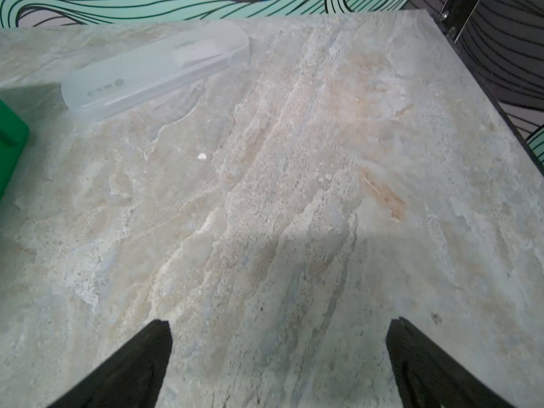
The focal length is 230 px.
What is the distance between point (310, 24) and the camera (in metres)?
0.317

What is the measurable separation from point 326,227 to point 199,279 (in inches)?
4.02

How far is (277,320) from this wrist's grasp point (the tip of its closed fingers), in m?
0.060

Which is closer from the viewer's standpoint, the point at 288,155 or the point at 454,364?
the point at 454,364

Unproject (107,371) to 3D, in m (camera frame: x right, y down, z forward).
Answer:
(-0.049, 0.047, 0.068)

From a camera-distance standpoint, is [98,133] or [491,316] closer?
[491,316]

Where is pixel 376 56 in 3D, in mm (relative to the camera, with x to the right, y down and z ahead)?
(130, -171, 283)

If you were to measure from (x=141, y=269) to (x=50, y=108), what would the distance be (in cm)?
21.6

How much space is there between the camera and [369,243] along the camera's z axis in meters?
0.173

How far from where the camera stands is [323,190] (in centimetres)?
19.5

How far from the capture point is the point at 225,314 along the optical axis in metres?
0.154

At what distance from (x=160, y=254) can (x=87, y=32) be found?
0.343 meters

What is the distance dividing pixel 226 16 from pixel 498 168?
386 mm

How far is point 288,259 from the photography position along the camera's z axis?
0.169 metres

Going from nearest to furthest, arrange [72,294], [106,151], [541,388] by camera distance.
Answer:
1. [541,388]
2. [72,294]
3. [106,151]

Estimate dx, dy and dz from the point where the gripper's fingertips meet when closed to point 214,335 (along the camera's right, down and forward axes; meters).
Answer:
(-0.037, 0.029, 0.053)

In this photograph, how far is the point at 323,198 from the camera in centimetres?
19.2

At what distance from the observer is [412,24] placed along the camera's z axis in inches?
12.64

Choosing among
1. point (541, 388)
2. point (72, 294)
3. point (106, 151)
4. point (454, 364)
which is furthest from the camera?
point (106, 151)

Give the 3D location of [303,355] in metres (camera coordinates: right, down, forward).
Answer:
(0.019, 0.087, 0.142)

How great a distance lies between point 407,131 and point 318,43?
0.161 metres

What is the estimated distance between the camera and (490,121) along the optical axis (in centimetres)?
23.3

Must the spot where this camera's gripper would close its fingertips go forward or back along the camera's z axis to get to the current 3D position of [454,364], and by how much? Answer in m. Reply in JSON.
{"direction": "back", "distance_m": 0.025}

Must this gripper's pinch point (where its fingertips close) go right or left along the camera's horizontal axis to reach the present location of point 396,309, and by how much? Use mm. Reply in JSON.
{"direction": "right", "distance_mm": 82}

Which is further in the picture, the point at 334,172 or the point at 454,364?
the point at 334,172

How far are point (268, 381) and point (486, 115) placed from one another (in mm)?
308

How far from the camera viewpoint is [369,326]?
0.486ft
